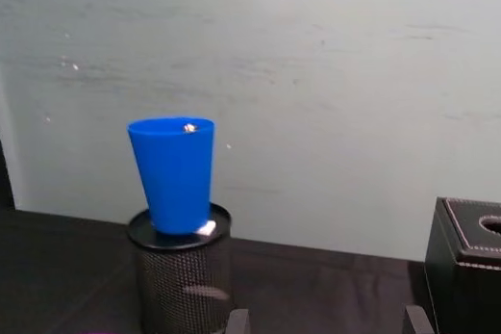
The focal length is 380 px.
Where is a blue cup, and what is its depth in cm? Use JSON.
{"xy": [174, 147], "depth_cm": 25.7}
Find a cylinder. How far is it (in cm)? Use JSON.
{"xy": [182, 270], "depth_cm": 28.4}
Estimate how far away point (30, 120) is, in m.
0.828
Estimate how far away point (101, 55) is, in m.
0.750
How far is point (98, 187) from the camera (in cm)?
86.3
